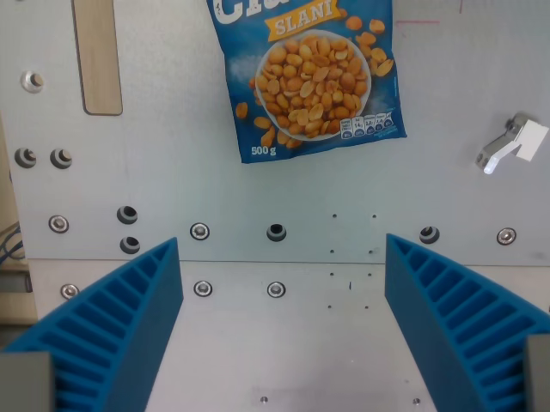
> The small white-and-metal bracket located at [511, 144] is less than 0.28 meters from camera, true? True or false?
false
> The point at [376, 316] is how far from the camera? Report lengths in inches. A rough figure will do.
approx. 17 inches
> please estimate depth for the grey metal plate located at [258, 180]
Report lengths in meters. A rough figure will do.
approx. 0.39 meters
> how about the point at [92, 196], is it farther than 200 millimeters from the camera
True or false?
true
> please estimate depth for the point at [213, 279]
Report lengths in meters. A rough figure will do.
approx. 0.43 meters
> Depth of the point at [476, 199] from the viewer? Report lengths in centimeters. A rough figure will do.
approx. 40 centimeters
